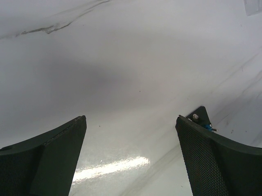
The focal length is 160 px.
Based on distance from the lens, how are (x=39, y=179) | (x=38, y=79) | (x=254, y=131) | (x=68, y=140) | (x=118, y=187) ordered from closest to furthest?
(x=39, y=179)
(x=68, y=140)
(x=38, y=79)
(x=118, y=187)
(x=254, y=131)

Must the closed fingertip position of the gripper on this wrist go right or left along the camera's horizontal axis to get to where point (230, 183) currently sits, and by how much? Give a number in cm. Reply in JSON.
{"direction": "right", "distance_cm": 4.6}

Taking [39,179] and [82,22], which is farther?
[82,22]

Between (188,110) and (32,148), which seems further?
(188,110)

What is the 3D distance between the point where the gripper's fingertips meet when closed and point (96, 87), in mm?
70

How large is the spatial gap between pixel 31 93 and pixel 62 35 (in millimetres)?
74

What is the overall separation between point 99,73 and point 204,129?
0.14 meters

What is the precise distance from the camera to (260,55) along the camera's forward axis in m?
0.36

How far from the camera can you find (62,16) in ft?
0.60

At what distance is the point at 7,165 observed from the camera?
64 mm

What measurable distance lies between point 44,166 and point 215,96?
0.973ft

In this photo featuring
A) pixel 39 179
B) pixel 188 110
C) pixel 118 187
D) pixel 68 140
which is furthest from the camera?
pixel 188 110

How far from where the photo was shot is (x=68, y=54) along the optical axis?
0.19 metres

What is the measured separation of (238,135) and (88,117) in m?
0.31

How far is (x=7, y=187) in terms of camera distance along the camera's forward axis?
6.7cm

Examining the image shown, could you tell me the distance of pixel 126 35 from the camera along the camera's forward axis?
218 millimetres

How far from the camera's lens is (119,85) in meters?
0.21

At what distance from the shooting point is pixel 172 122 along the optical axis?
0.830ft

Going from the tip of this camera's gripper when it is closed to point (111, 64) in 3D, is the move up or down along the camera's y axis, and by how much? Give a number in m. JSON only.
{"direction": "up", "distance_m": 0.062}

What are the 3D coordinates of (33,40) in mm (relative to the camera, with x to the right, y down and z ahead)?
(-105, -62, 171)

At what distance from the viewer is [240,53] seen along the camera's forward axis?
33.3 cm

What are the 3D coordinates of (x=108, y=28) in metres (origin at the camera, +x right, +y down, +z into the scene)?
(-0.030, -0.091, 0.207)

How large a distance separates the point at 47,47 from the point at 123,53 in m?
0.09

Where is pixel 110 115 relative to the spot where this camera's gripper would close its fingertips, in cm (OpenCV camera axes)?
(-2.0, 0.4, 5.9)

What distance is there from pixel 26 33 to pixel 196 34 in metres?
0.25

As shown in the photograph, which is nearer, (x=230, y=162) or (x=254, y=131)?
(x=230, y=162)

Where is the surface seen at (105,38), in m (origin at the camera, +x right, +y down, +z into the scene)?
(-0.033, -0.078, 0.205)
